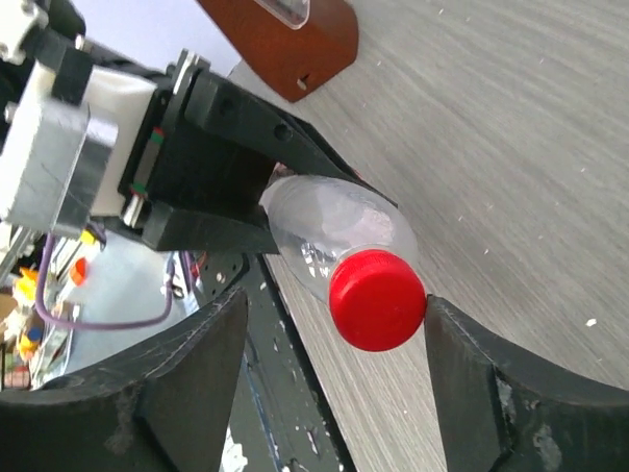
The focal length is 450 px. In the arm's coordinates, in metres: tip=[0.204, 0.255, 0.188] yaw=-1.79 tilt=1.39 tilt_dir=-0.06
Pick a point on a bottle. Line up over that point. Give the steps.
Bottle: at (344, 237)
Where the gripper would land: (332, 302)
Gap right in the image ≈ -0.010 m (measured in the arm's xy plane; from this camera angle, the point appears right of the landing spot)
Gap up in the image ≈ 0.034 m
Image right, in the arm's axes = (cos(yaw), sin(yaw)) = (cos(-1.79), sin(-1.79)) = (-0.217, -0.976)
Image up, in the arm's axes = (-sin(yaw), cos(yaw)) = (0.976, -0.217)
Move = gap right × image right + gap up × image up = -0.010 × (-0.217, -0.976) + 0.034 × (0.976, -0.217) = (0.035, 0.002) m
Target = tip + move = (0.204, 0.255) + (0.035, 0.002) = (0.239, 0.257) m
Distance to move = √(0.035² + 0.002²) = 0.035 m
Already lined up (within 0.02 m)? 0.035 ≥ 0.02, so no
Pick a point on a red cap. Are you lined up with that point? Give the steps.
Red cap: at (377, 292)
Where the gripper would land: (332, 302)
Gap right in the image ≈ 0.019 m
Gap up in the image ≈ -0.001 m
Image right, in the arm's axes = (cos(yaw), sin(yaw)) = (cos(-1.79), sin(-1.79)) = (-0.217, -0.976)
Image up, in the arm's axes = (-sin(yaw), cos(yaw)) = (0.976, -0.217)
Move = gap right × image right + gap up × image up = 0.019 × (-0.217, -0.976) + (-0.001) × (0.976, -0.217) = (-0.005, -0.018) m
Target = tip + move = (0.204, 0.255) + (-0.005, -0.018) = (0.199, 0.237) m
Distance to move = √((-0.005)² + (-0.018)²) = 0.019 m
Lined up (within 0.02 m)? 0.019 < 0.02, so yes
